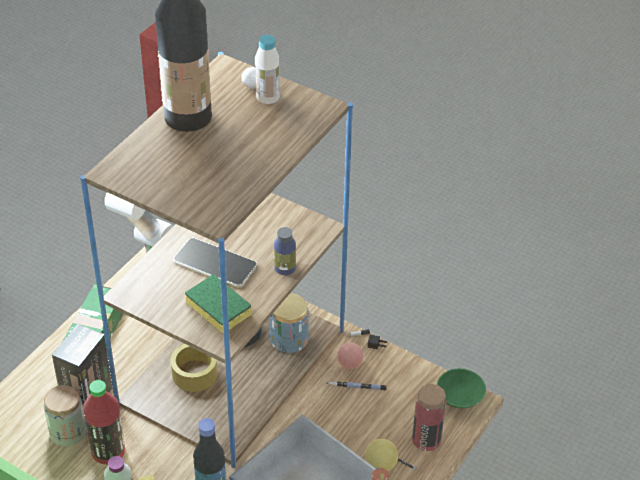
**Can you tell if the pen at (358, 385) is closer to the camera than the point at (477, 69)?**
yep

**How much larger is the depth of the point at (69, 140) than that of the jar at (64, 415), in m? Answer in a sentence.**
Behind the jar at (64, 415), at a greater camera distance, sits the point at (69, 140), by 2.05 meters.

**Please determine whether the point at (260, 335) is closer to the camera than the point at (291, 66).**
yep

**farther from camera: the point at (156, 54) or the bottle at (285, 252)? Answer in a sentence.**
Comparing the bottle at (285, 252) and the point at (156, 54), the more distant object is the point at (156, 54).

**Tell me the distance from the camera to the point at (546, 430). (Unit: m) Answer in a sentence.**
The z-distance from the camera to the point at (546, 430) is 3.80 meters.

